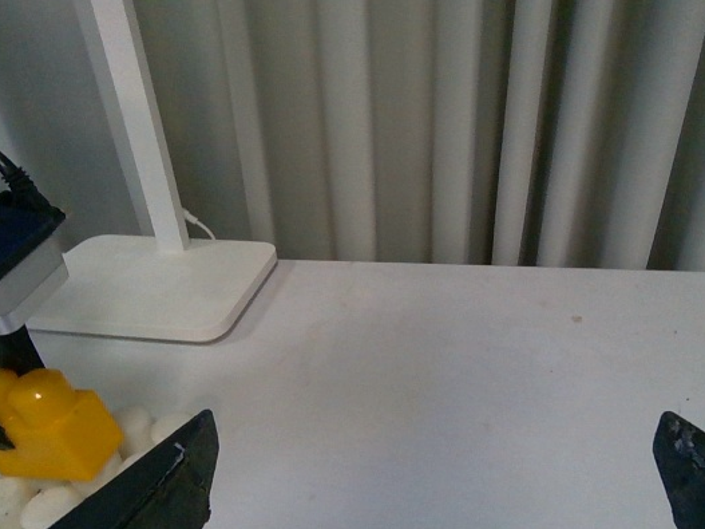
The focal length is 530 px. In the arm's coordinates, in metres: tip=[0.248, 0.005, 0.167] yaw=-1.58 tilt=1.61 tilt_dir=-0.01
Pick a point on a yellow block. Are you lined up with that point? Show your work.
Yellow block: pixel (39, 425)
Going straight down, the gripper lands: below the picture
Error right in the picture ≈ -0.171 m
Error up in the picture ≈ 0.111 m
Picture right, in the arm's axes = (cos(yaw), sin(yaw)) = (cos(-1.58), sin(-1.58)) = (-0.009, -1.000)
Picture up, in the arm's axes = (-sin(yaw), cos(yaw)) = (1.000, -0.009)
Move = error right × picture right + error up × picture up = -0.171 × (-0.009, -1.000) + 0.111 × (1.000, -0.009) = (0.113, 0.170) m
Goal = tip + move = (0.248, 0.005) + (0.113, 0.170) = (0.361, 0.175) m
Length of the move = √(0.113² + 0.170²) = 0.204 m
Lined up (within 0.02 m)? 0.204 ≥ 0.02, so no
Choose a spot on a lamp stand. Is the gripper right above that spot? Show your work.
Lamp stand: pixel (153, 285)
Going straight down, the gripper lands: below the picture
Error right in the picture ≈ -0.215 m
Error up in the picture ≈ 0.340 m
Picture right, in the arm's axes = (cos(yaw), sin(yaw)) = (cos(-1.58), sin(-1.58)) = (-0.009, -1.000)
Picture up, in the arm's axes = (-sin(yaw), cos(yaw)) = (1.000, -0.009)
Move = error right × picture right + error up × picture up = -0.215 × (-0.009, -1.000) + 0.340 × (1.000, -0.009) = (0.342, 0.212) m
Goal = tip + move = (0.248, 0.005) + (0.342, 0.212) = (0.590, 0.217) m
Length of the move = √(0.342² + 0.212²) = 0.402 m
Lined up (within 0.02 m)? 0.402 ≥ 0.02, so no
